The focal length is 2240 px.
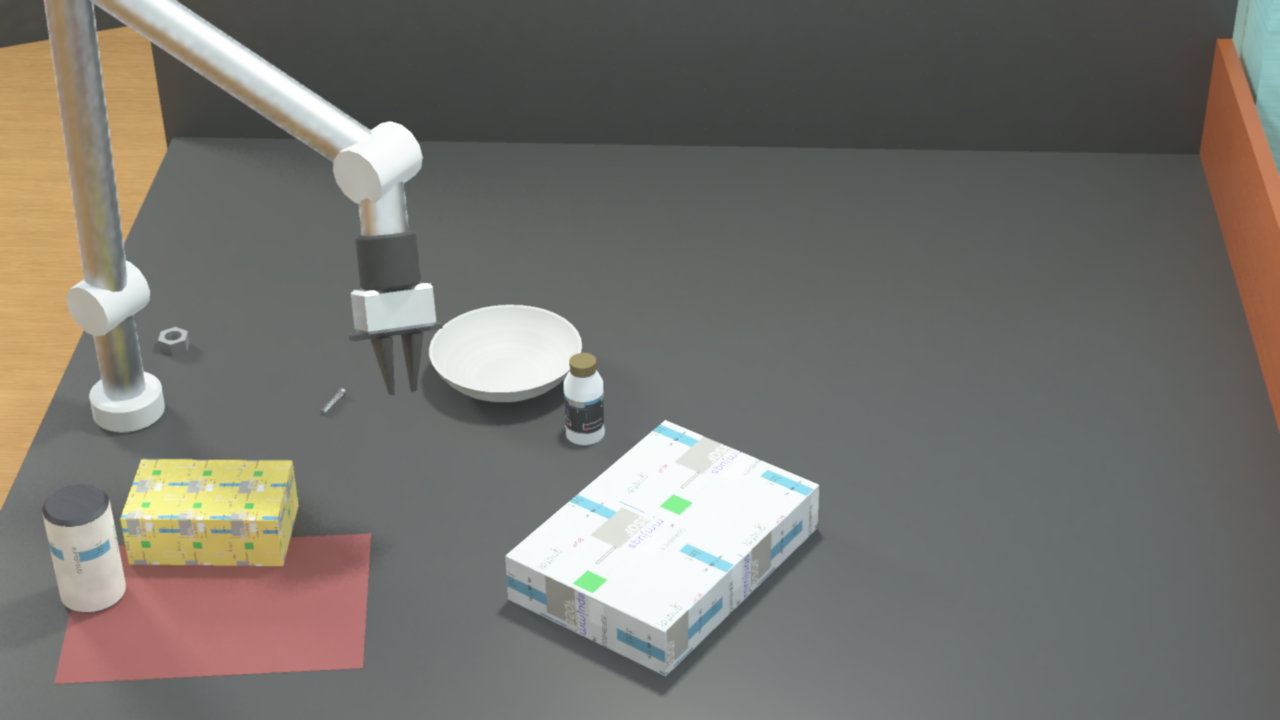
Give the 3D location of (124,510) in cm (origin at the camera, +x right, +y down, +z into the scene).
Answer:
(-53.5, 15.6, 232.4)

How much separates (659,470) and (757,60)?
2.632 feet

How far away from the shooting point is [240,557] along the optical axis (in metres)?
2.34

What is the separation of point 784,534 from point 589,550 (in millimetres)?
208

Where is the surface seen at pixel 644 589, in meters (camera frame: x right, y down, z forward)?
(0.004, 0.227, 2.216)

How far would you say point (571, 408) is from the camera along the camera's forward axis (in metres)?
2.48

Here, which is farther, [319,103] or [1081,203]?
[1081,203]

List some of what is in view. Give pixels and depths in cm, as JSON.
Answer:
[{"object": "box", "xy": [662, 546], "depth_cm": 227.0}, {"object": "nut", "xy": [173, 341], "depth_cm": 265.7}]

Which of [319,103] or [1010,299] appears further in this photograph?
[1010,299]

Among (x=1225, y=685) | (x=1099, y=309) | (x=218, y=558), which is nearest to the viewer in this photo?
(x=1225, y=685)

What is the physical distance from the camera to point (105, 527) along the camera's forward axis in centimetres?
224.2

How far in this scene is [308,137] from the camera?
2.23 metres

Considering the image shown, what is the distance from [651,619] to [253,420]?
615 millimetres

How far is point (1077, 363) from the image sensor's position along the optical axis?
8.606 feet

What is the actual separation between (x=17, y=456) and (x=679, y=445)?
1557 mm

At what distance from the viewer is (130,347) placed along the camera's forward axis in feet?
8.20

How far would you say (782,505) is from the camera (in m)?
2.32

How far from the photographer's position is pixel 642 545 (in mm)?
2272
